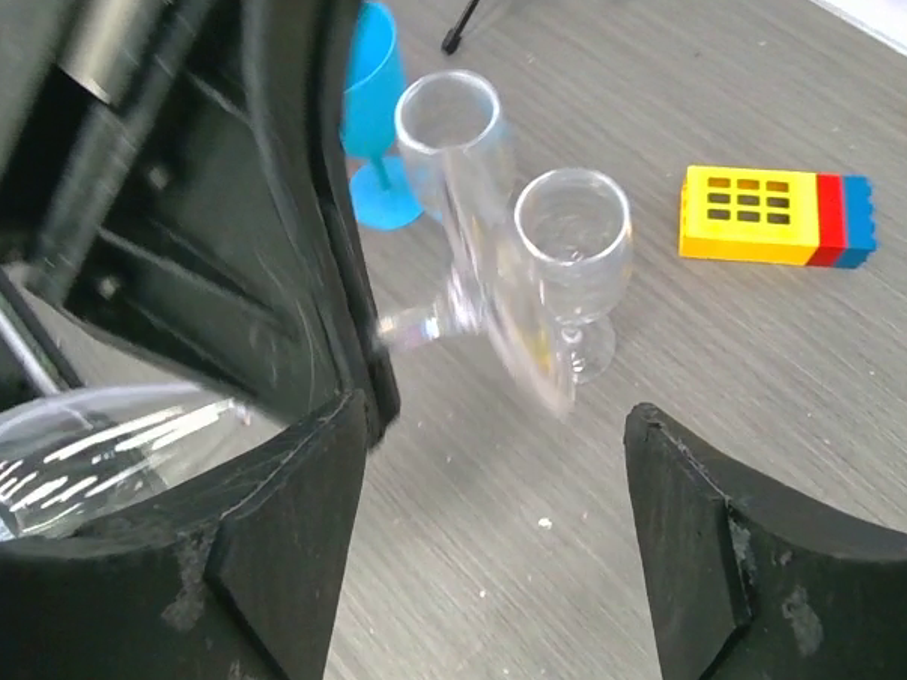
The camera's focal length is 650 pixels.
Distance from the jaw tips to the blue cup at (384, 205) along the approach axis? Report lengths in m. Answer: roughly 0.358 m
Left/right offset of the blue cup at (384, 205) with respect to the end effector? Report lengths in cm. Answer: 10.1 cm left
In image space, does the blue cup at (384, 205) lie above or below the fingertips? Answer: above
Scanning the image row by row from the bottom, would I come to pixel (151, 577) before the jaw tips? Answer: yes
